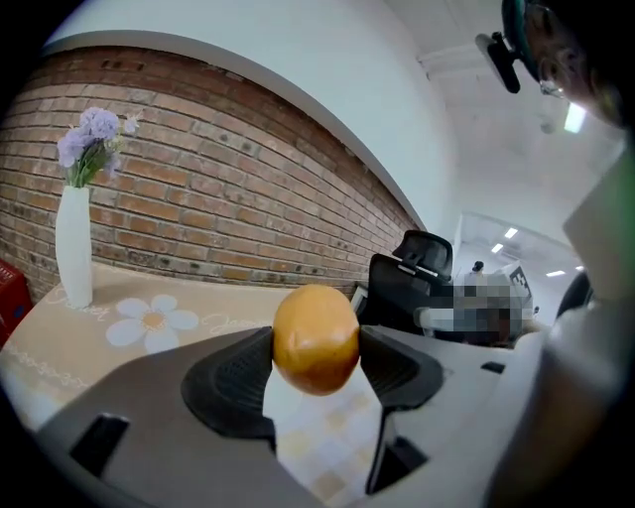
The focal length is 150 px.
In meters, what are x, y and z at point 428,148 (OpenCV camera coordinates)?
(0.935, -0.900, 0.945)

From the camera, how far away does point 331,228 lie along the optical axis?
791 millimetres

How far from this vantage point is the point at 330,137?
1.976 feet

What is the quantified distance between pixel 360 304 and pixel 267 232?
0.83 meters

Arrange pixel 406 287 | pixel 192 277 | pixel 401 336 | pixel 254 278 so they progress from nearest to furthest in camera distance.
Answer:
pixel 401 336, pixel 192 277, pixel 254 278, pixel 406 287

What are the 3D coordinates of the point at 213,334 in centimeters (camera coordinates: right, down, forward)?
(-20.2, 15.8, 23.6)

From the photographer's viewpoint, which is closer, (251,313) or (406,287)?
(251,313)

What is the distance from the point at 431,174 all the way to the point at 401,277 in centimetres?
112.2

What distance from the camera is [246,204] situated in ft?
1.68

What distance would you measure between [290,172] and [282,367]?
64.0 cm

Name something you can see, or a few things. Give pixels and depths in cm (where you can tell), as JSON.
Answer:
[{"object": "tablecloth", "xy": [149, 322]}, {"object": "bun", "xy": [316, 339], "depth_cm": 7.7}]

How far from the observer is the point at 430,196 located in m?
1.20

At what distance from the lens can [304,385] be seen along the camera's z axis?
7.5 centimetres

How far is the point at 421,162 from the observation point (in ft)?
3.03

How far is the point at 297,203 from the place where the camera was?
63.1cm

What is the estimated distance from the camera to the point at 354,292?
1156 mm

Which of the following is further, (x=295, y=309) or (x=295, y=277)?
(x=295, y=277)

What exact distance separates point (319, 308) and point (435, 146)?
70.90 inches
